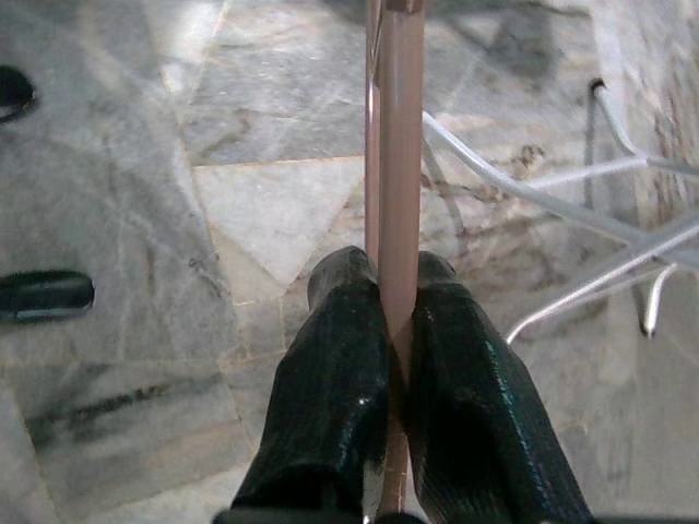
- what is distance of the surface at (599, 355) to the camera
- Approx. 1.037 m.
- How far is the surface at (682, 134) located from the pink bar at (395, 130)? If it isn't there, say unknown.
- Approx. 1.410 m.
